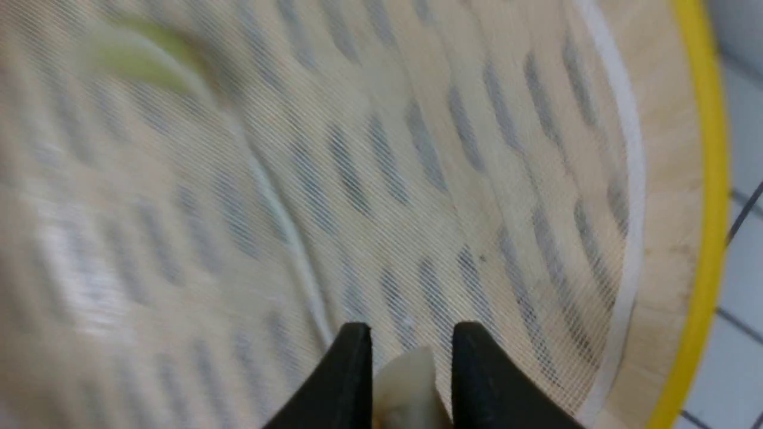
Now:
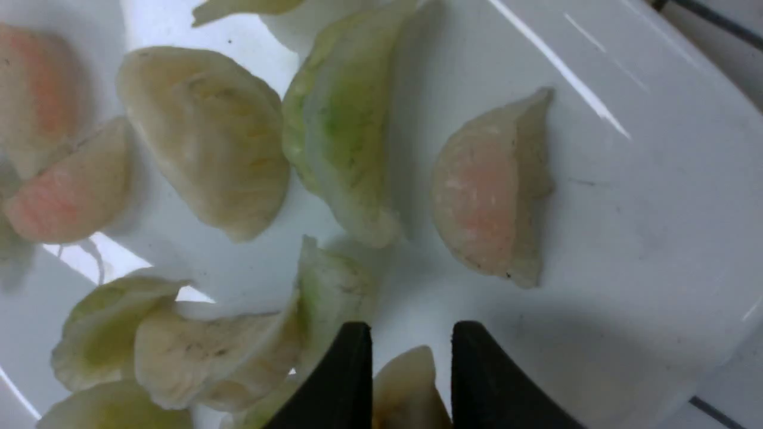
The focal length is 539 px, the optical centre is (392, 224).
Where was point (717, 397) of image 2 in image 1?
out of view
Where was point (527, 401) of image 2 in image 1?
on the gripper
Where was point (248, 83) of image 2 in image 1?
out of view
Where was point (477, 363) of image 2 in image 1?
on the gripper
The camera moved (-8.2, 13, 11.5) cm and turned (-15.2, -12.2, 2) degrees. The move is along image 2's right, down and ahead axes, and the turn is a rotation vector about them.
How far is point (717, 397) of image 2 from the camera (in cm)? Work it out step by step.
In image 1: out of view, so can't triangulate
Estimated depth ≈ 14.2 cm
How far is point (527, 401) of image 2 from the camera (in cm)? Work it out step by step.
In image 1: it moves with the camera, so can't triangulate
Estimated depth ≈ 8.3 cm
